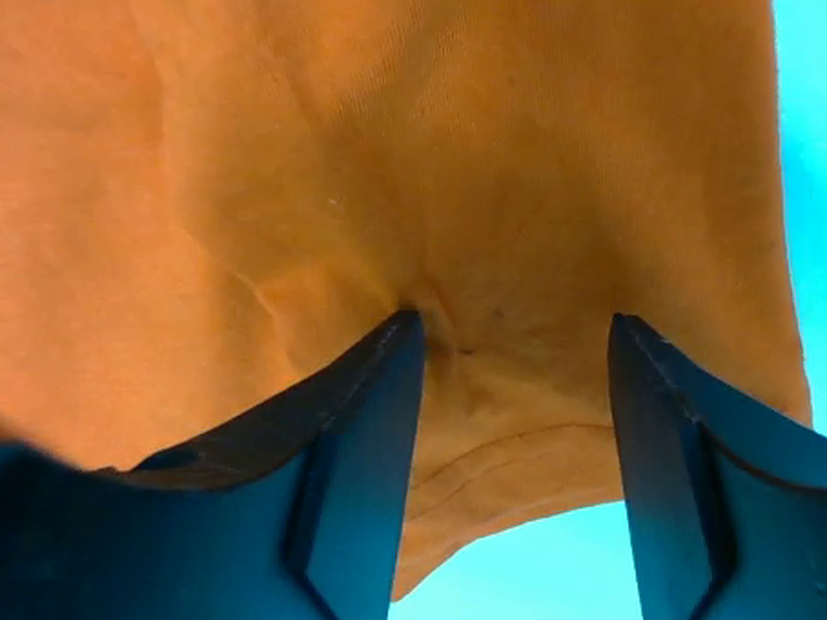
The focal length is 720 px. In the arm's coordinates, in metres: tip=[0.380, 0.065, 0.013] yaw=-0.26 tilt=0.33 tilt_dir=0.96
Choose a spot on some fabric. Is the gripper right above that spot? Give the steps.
Fabric: at (303, 64)
Going straight down, the gripper lands at: (512, 327)
Gap right in the picture ≈ -0.035 m
Gap up in the picture ≈ 0.057 m
Picture right, in the arm's axes = (cos(yaw), sin(yaw)) = (cos(-0.26), sin(-0.26)) = (0.966, -0.257)
Picture up, in the arm's axes = (-sin(yaw), cos(yaw)) = (0.257, 0.966)
Move = gap right × picture right + gap up × picture up = -0.035 × (0.966, -0.257) + 0.057 × (0.257, 0.966) = (-0.019, 0.064) m
New position = tip + move = (0.380, 0.065) + (-0.019, 0.064) = (0.361, 0.129) m
Distance to move = √((-0.019)² + 0.064²) = 0.067 m
Lined up (within 0.02 m)? 0.067 ≥ 0.02, so no
